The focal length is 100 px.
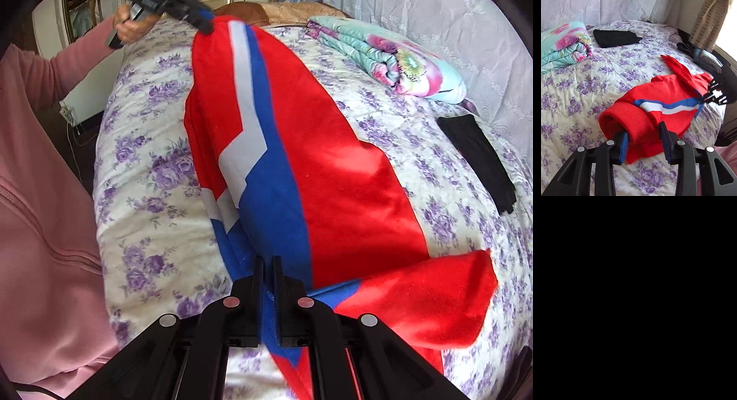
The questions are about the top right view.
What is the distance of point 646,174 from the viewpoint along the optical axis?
14.9cm

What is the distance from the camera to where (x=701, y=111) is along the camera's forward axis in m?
0.308

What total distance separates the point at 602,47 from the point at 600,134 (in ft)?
1.469

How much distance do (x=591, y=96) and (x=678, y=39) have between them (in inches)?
39.60

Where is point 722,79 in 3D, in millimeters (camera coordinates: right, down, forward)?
(283, -65, 245)

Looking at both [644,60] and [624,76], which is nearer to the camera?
[624,76]

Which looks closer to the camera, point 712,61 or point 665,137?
point 665,137

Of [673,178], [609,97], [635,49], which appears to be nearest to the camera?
[673,178]

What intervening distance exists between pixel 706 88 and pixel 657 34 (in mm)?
635

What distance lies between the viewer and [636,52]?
48.3 cm

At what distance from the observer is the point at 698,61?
2.012ft

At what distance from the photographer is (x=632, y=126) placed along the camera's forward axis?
0.105 meters

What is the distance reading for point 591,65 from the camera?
31.5cm

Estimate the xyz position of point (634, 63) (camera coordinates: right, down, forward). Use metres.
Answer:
(-0.022, -0.146, 0.407)

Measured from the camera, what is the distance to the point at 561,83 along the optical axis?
0.792ft

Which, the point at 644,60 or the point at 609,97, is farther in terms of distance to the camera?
the point at 644,60

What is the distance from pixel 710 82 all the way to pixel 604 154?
36.3 centimetres

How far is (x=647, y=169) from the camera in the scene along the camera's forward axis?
157mm

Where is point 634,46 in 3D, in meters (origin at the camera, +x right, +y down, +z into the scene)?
(-0.028, -0.313, 0.537)

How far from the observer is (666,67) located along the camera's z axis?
45.4 cm

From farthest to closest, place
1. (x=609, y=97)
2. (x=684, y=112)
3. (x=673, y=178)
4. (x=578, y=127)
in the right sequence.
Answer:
1. (x=609, y=97)
2. (x=684, y=112)
3. (x=578, y=127)
4. (x=673, y=178)

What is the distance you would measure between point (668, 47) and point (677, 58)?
19.5cm

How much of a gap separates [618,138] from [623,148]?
0.013 metres
